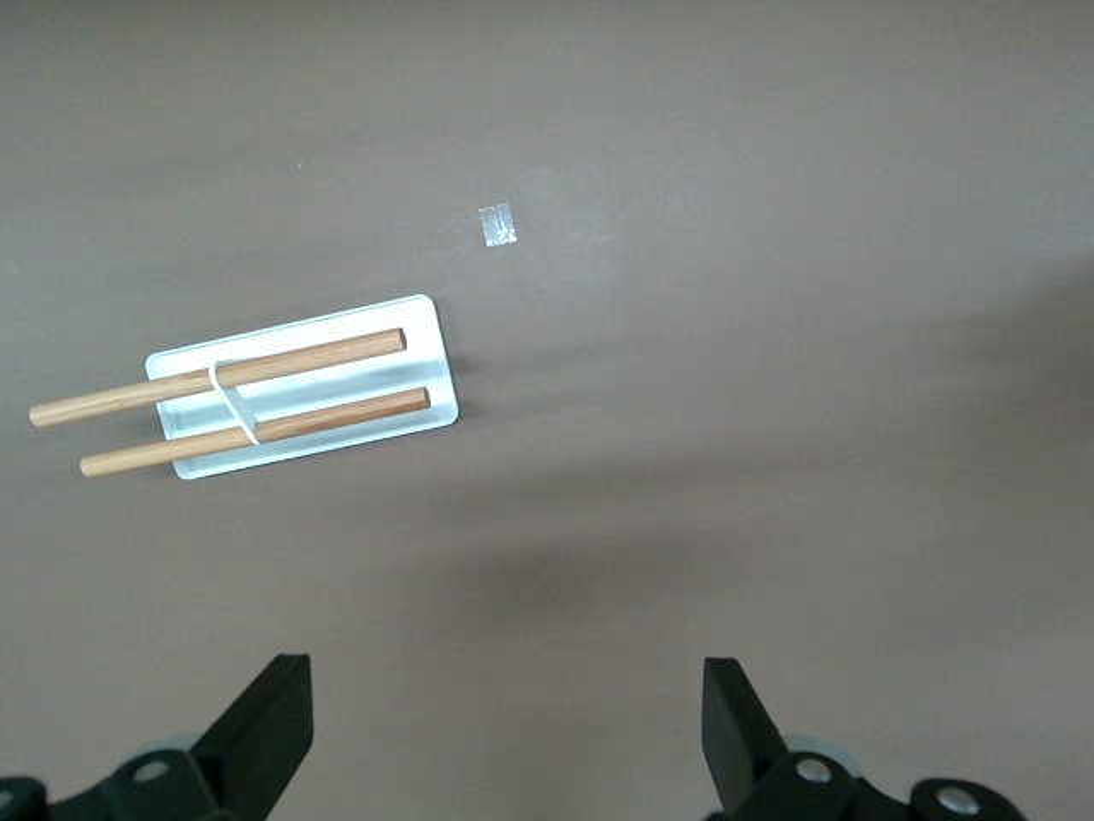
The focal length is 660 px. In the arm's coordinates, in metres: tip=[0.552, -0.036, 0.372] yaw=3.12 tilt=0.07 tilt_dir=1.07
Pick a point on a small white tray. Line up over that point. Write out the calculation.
Small white tray: pixel (419, 366)
Where the gripper would land: (556, 423)
Gap right in the image ≈ -0.109 m
Gap up in the image ≈ 0.048 m
Image right, in the arm's axes = (cos(yaw), sin(yaw)) = (cos(3.12), sin(3.12)) = (-1.000, 0.022)
Image up, in the arm's axes = (-sin(yaw), cos(yaw)) = (-0.022, -1.000)
Move = gap right * image right + gap up * image up = -0.109 * (-1.000, 0.022) + 0.048 * (-0.022, -1.000) = (0.108, -0.050) m
New position = tip + move = (0.552, -0.036) + (0.108, -0.050) = (0.660, -0.086) m
Distance to move = sqrt(0.108^2 + (-0.050)^2) = 0.119 m
Lined up before the move (within 0.02 m)? 0.119 >= 0.02, so no
